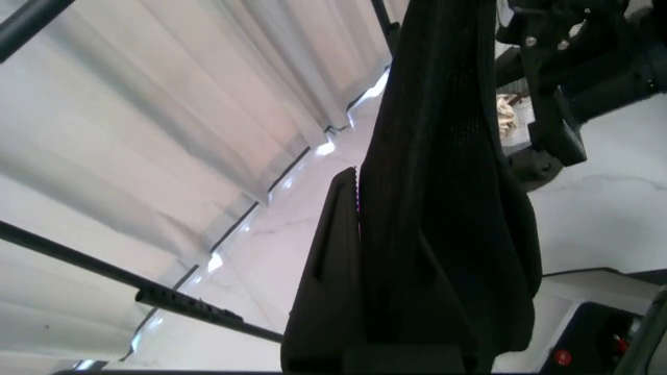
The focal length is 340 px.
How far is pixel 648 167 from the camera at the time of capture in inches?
40.11

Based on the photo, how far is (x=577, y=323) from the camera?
2.406 feet

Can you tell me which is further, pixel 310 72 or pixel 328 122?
pixel 328 122

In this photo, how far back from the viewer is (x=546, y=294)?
2.508 ft

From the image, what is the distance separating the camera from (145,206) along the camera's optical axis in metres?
1.379

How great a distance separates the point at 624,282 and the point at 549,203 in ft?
1.373

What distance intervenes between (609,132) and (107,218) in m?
1.812

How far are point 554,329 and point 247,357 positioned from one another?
3.409 ft

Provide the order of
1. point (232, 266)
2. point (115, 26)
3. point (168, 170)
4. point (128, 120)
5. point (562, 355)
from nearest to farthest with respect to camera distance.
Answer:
1. point (562, 355)
2. point (115, 26)
3. point (128, 120)
4. point (168, 170)
5. point (232, 266)

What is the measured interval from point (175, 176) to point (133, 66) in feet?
1.488

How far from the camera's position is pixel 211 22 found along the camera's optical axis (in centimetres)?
119.3

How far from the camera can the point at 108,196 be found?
1.262 metres

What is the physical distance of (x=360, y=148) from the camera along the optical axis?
62.48 inches

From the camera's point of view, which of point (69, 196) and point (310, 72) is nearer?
point (69, 196)

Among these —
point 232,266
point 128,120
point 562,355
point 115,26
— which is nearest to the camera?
point 562,355

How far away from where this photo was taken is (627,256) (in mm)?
927

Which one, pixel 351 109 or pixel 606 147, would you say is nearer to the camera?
pixel 606 147

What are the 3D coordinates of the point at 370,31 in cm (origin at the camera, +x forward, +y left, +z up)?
(160.5, -18.7, 74.3)

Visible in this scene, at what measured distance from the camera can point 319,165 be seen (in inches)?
65.06

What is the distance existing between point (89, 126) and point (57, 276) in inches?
24.06

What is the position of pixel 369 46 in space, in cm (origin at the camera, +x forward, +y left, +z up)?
(164.4, -18.6, 68.9)

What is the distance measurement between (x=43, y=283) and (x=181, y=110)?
82.5 cm

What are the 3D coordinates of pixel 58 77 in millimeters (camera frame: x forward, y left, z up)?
(1003, 815, 330)
